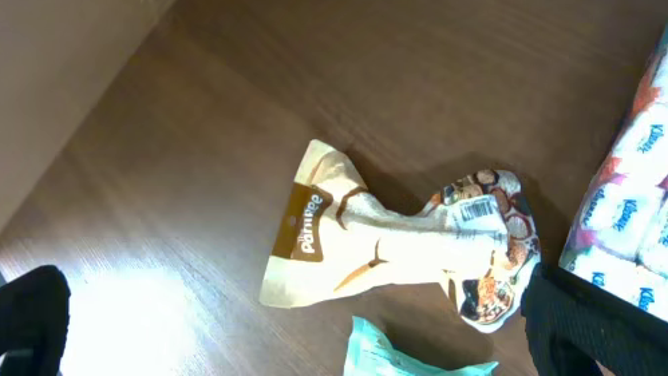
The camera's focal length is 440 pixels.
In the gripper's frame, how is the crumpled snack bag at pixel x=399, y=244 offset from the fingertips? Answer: Right by 7.0 cm, down by 15.8 cm, forward by 20.3 cm.
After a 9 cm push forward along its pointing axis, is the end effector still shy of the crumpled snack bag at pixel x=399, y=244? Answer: Yes.
